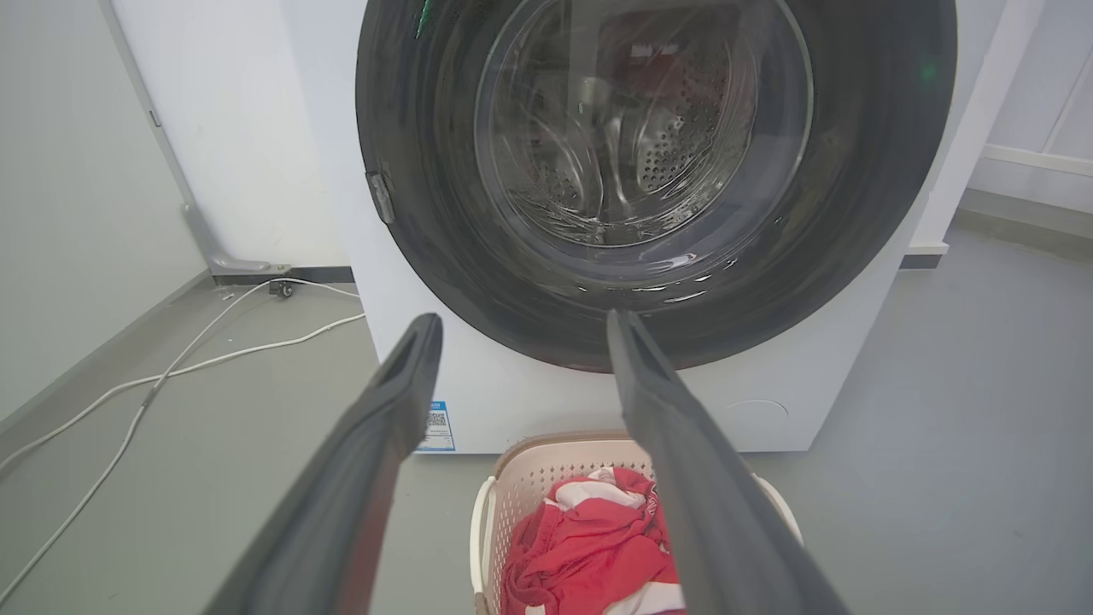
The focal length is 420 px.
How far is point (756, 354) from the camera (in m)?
0.52
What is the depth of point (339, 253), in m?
1.12
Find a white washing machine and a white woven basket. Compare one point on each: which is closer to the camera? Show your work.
White washing machine: pixel (654, 156), depth ≈ 43.6 cm
White woven basket: pixel (544, 459), depth ≈ 52.1 cm
Compare the depths: 43.6 < 52.1
Answer: white washing machine
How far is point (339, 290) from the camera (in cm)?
112.9
